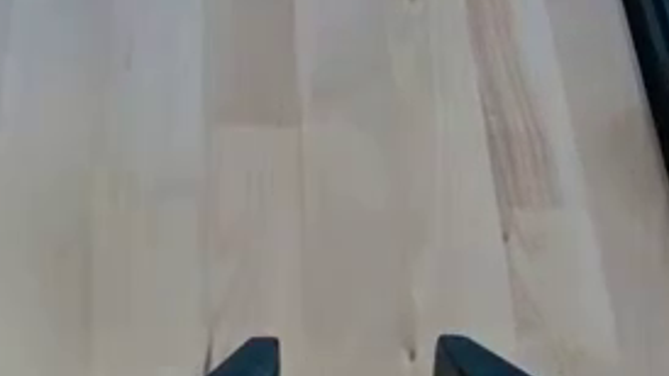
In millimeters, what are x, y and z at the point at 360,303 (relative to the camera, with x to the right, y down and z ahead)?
(11, 52, 353)

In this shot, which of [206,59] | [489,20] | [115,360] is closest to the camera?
[115,360]

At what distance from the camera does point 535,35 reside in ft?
1.47

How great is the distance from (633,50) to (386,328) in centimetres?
22.8

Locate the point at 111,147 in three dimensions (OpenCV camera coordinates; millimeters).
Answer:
(-105, -19, 365)

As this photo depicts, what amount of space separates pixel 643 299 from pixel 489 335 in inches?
3.24

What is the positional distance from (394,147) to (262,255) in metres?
0.09

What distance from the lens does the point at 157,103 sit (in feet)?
1.25

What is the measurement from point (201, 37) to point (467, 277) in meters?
0.18

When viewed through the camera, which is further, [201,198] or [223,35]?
[223,35]

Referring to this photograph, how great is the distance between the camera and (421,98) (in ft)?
1.35

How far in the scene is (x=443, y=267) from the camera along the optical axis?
370 millimetres

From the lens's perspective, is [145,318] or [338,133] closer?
[145,318]

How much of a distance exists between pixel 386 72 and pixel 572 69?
0.11 metres

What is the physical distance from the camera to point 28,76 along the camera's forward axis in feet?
1.22

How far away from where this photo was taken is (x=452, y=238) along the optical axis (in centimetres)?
37.8

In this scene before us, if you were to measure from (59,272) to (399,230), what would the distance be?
0.15m

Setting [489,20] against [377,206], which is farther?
[489,20]

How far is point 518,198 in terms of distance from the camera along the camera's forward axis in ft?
1.30

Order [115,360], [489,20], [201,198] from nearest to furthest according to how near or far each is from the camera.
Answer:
[115,360]
[201,198]
[489,20]

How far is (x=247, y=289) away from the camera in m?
0.35

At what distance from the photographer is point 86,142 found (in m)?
0.36

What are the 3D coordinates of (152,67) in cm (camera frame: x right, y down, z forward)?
(-9.1, -6.0, 38.9)
